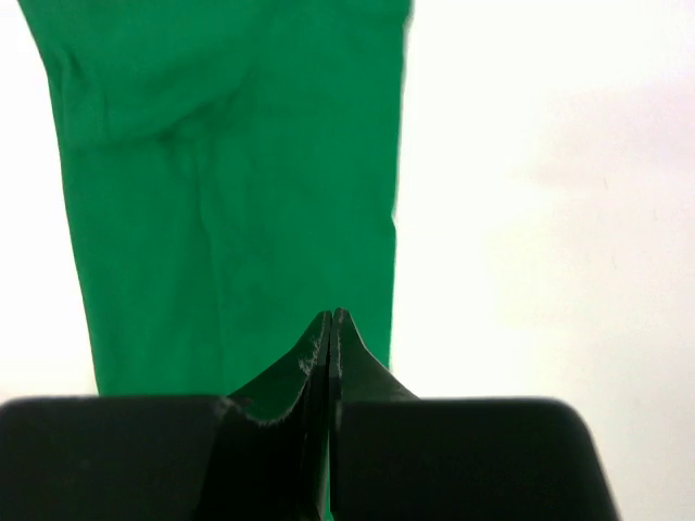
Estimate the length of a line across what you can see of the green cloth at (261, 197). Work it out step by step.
True span ≈ 19.2 cm
Endpoints: (65, 197), (393, 197)
Span in pixels = 393 - 65 = 328 px
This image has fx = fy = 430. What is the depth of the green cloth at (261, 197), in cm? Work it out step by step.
Distance = focal length · true span / span in pixels = 430 · 19.2 / 328 = 25.2 cm
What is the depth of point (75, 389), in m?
0.295
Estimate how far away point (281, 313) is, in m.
0.273
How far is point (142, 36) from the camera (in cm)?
21.8
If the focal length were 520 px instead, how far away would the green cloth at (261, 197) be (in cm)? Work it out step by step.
Distance = focal length · true span / span in pixels = 520 · 19.2 / 328 = 30.4 cm
